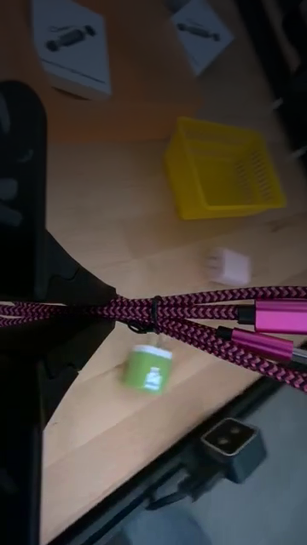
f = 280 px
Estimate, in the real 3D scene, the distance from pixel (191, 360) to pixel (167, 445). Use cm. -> ~8.8 cm
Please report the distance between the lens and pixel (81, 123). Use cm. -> ~26.7 cm
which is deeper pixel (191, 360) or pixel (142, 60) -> Pixel (142, 60)
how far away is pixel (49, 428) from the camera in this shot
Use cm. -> ~22.6 cm
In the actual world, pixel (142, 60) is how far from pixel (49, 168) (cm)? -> ~22.5 cm
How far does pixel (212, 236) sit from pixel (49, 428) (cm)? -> ~28.3 cm
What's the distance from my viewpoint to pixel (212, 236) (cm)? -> ~36.8 cm
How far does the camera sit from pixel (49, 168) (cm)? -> ~27.6 cm
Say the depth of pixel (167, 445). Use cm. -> ~27.4 cm
